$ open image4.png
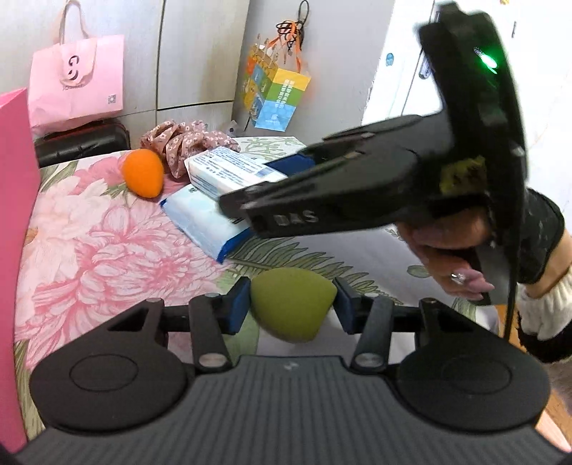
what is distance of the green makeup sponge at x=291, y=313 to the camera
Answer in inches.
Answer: roughly 4.8 inches
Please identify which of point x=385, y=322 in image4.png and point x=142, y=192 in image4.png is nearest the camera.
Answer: point x=385, y=322 in image4.png
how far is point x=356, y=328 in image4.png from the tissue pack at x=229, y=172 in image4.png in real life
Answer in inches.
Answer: roughly 5.8 inches
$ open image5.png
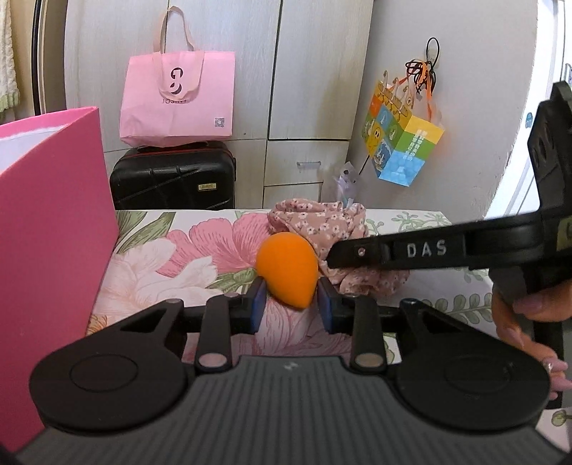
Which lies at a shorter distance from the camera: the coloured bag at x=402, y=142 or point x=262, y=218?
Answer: point x=262, y=218
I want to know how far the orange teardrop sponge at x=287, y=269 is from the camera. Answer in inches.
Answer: roughly 5.6 inches
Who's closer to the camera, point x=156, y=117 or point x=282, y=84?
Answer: point x=156, y=117
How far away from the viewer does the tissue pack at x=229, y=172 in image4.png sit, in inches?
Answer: roughly 7.9 inches
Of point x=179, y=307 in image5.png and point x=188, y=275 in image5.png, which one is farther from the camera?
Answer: point x=188, y=275 in image5.png
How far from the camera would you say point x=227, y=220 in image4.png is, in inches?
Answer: roughly 7.6 inches
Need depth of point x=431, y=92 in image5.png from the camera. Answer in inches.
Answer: roughly 22.8 inches
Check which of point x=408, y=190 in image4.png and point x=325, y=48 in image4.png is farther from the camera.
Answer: point x=325, y=48 in image4.png
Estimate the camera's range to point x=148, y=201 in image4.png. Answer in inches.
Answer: roughly 8.5 inches
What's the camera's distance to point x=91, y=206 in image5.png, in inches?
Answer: roughly 5.7 inches
